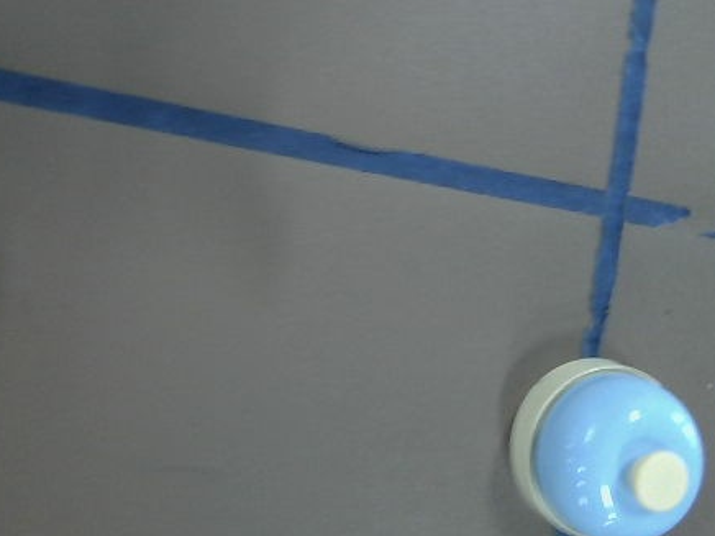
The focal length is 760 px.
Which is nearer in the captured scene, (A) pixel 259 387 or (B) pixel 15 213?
(B) pixel 15 213

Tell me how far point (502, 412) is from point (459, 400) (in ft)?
0.057

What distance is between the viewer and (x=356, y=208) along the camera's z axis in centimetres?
26.3

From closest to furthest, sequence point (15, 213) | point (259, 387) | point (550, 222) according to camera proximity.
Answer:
1. point (15, 213)
2. point (259, 387)
3. point (550, 222)

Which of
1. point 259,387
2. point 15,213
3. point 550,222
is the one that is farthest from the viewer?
point 550,222

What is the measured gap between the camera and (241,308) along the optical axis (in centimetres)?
25.7

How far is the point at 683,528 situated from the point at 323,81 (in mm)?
222

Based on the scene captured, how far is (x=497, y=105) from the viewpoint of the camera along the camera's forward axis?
0.273 meters

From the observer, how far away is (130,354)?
0.819ft

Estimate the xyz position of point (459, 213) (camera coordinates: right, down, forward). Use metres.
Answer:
(0.037, -0.019, 0.272)

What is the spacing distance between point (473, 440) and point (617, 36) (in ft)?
0.519

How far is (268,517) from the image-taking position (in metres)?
0.265

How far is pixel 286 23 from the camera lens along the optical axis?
0.253m

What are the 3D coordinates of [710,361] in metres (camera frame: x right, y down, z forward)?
(0.138, 0.037, 0.302)

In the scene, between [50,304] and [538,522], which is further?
[538,522]

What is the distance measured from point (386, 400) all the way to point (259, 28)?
135mm

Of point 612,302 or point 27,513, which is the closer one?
point 27,513

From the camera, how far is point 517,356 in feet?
0.925

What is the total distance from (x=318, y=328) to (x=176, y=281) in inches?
2.00

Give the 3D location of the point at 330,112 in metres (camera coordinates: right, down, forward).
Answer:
(-0.009, -0.053, 0.259)

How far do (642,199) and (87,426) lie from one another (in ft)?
0.702

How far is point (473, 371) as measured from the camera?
0.913 feet

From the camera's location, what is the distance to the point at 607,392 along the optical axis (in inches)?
10.29
